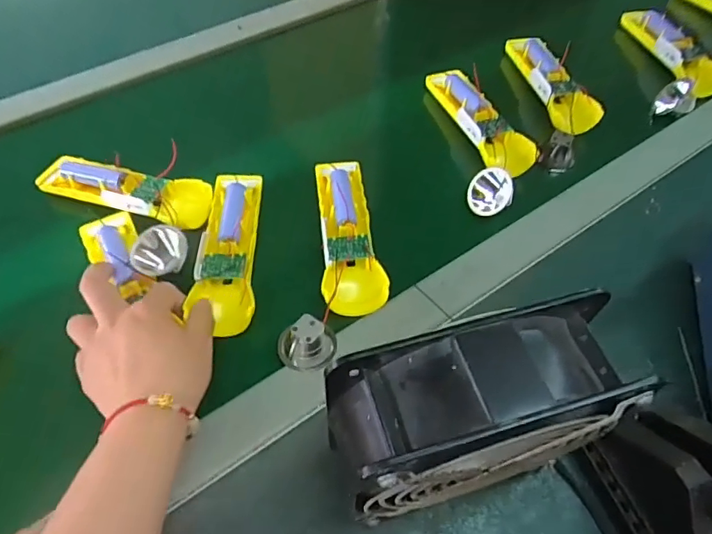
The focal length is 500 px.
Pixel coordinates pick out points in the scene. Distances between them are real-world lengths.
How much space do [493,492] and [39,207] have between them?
0.468m

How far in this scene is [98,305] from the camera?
1.082 feet

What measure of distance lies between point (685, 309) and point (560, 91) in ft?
0.760

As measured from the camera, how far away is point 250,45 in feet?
1.878

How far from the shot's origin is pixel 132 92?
0.534m

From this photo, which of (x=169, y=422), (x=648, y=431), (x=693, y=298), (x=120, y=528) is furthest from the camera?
(x=693, y=298)

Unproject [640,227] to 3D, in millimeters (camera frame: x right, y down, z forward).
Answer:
(228, -31, 403)

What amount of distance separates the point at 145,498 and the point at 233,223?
8.67 inches

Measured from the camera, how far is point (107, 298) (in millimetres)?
334

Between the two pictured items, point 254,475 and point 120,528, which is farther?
point 254,475

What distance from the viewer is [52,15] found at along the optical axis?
2.185 feet

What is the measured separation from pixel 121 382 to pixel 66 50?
1.839 feet

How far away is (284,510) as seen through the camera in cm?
31.8

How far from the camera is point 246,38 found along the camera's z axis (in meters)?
0.570

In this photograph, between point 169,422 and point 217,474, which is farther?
point 217,474

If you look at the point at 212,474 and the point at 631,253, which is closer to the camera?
the point at 212,474

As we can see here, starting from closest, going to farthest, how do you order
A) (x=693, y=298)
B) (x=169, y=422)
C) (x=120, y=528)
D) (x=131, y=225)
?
(x=120, y=528) < (x=169, y=422) < (x=693, y=298) < (x=131, y=225)

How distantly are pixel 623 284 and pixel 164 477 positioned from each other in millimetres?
349

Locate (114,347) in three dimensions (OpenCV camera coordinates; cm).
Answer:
(-15.1, 5.1, 31.4)

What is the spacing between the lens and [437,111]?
526 millimetres

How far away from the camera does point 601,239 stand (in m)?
0.404

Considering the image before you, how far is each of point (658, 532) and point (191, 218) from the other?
1.311 ft

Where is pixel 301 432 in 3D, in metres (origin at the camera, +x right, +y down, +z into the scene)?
(-0.037, 0.112, 0.341)
